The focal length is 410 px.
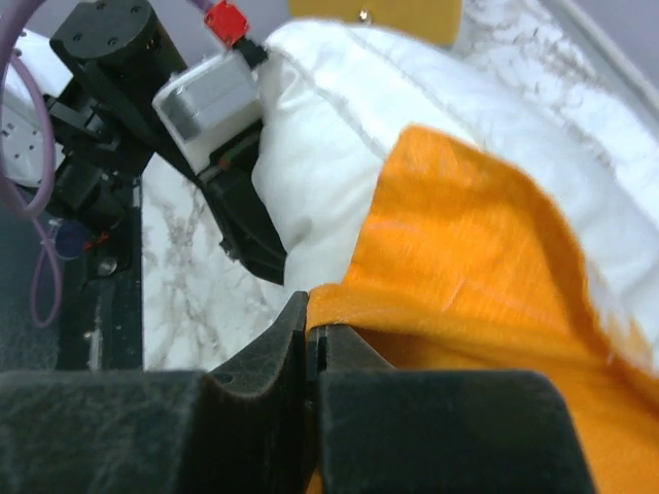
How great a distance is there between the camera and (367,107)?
18.7cm

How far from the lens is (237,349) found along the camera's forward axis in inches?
19.62

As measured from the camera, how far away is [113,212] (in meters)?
0.602

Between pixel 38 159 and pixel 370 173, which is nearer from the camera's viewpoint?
pixel 370 173

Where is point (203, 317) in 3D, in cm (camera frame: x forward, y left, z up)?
(52.8, 16.7, -9.0)

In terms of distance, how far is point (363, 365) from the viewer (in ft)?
0.263

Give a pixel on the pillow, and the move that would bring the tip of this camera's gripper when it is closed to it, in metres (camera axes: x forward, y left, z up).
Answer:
(340, 114), offset (0.043, -0.011, 0.082)

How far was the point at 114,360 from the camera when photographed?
527 millimetres

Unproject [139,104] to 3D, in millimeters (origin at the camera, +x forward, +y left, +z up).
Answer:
(256, 122, 92)

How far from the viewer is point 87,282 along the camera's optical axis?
591mm

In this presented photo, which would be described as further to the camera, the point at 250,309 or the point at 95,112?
the point at 250,309

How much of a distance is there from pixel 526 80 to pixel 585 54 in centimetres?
9.5

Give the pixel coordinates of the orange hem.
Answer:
(474,237)

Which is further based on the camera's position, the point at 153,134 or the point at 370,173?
the point at 153,134

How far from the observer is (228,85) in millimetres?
200

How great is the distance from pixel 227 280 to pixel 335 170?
39.3cm

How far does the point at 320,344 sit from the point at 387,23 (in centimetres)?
52.2

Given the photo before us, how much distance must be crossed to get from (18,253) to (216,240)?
0.350 m

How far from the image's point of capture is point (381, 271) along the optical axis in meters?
0.161
